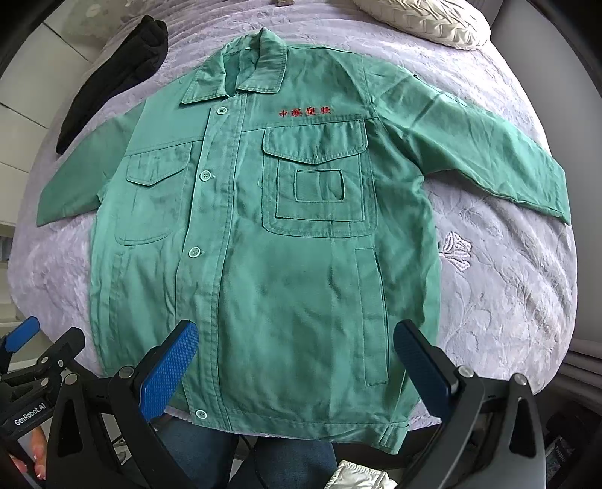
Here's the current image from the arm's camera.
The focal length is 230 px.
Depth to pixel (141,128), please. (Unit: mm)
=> Roughly 314 millimetres
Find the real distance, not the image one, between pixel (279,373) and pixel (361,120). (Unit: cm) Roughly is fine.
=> Roughly 31 centimetres
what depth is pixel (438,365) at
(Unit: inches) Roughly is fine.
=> Roughly 3 inches
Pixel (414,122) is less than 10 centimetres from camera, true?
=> No
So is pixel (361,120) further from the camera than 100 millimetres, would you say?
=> Yes
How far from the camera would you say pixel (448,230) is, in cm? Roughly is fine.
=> Roughly 24 centimetres
